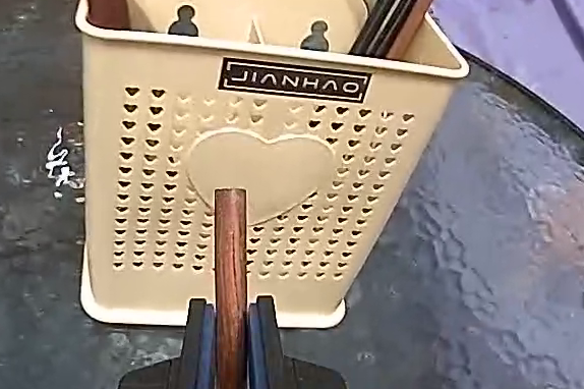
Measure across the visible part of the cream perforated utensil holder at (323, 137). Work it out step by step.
True span ≈ 13.0 cm
Edge pixels: (84, 139), (424, 145)
Span in pixels = √((424 − 84)² + (145 − 139)²) = 340 px
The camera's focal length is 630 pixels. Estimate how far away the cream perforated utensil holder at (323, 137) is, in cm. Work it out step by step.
Distance = focal length × true span ÷ span in pixels = 630 × 13.0 ÷ 340 = 24.1 cm
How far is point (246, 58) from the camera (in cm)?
20.5
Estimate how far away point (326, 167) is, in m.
0.239
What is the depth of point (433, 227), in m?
0.391
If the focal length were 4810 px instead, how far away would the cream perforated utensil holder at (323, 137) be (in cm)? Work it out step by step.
Distance = focal length × true span ÷ span in pixels = 4810 × 13.0 ÷ 340 = 183.9 cm
